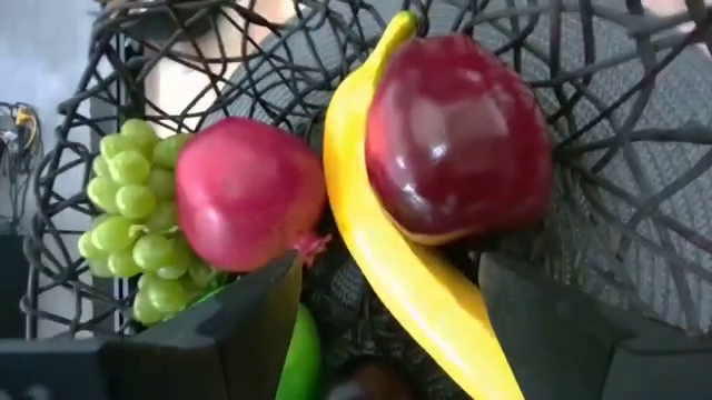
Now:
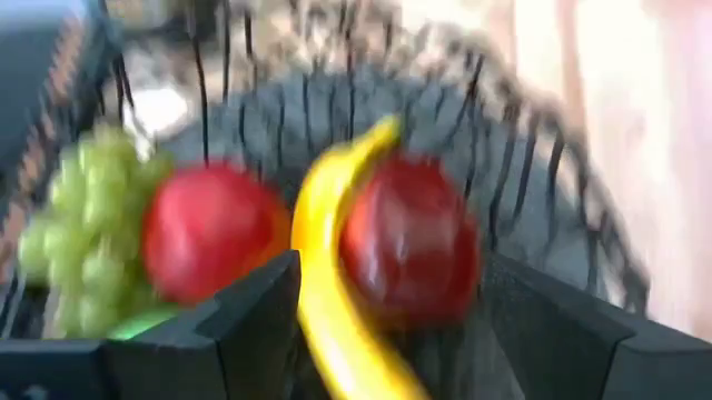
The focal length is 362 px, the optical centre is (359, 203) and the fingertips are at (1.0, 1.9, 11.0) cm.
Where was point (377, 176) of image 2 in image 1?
[389, 76]
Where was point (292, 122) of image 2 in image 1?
[301, 62]
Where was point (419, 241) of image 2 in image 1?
[461, 136]
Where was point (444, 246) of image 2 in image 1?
[494, 132]
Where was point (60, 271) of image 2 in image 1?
[118, 265]
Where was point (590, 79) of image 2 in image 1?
out of view
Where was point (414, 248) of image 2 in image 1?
[454, 146]
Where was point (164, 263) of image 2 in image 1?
[198, 235]
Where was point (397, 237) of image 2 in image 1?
[430, 142]
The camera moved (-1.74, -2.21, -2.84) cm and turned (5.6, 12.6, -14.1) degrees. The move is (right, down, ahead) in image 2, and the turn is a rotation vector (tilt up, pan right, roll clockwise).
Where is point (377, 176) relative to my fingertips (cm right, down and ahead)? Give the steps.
Same point in image 1: (389, 76)
Lens distortion: small
Without the rotation = (389, 76) rotated by (-5.6, -12.6, 14.1) degrees = (335, 116)
Disparity in y = 116 - 176 = -60 px
Pixels from centre = 116 - 203 = -87 px
Depth = (focal length * move down - pixels from centre * move ahead) / disparity = (362 * (-2.21) - (-87) * (-2.84)) / (-60) = (-800.02 - 247.08) / (-60) = -1047.1 / (-60) = 17.5 cm
Right of the camera = (x - centre x) * depth / focal length = (377 - 359) * 17.5 / 362 = 0.9 cm
Down from the camera = (y - centre y) * depth / focal length = (176 - 203) * 17.5 / 362 = -1.3 cm
From the fingertips = (right, down, depth) - fingertips = (0.9, -1.3, 17.5) - (1.0, 1.9, 11.0) = (-0.1, -3.2, 6.5) cm
Between the fingers? no
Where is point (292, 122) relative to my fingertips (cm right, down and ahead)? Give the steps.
Same point in image 1: (301, 62)
Lens distortion: small
Without the rotation = (301, 62) rotated by (-5.6, -12.6, 14.1) degrees = (253, 76)
Disparity in y = 76 - 122 = -46 px
Pixels from centre = 76 - 203 = -127 px
Depth = (focal length * move down - pixels from centre * move ahead) / disparity = (362 * (-2.21) - (-127) * (-2.84)) / (-46) = (-800.02 - 360.68) / (-46) = -1160.7 / (-46) = 25.2 cm
Right of the camera = (x - centre x) * depth / focal length = (292 - 359) * 25.2 / 362 = -4.7 cm
Down from the camera = (y - centre y) * depth / focal length = (122 - 203) * 25.2 / 362 = -5.6 cm
From the fingertips = (right, down, depth) - fingertips = (-4.7, -5.6, 25.2) - (1.0, 1.9, 11.0) = (-5.7, -7.5, 14.2) cm
Between the fingers? no
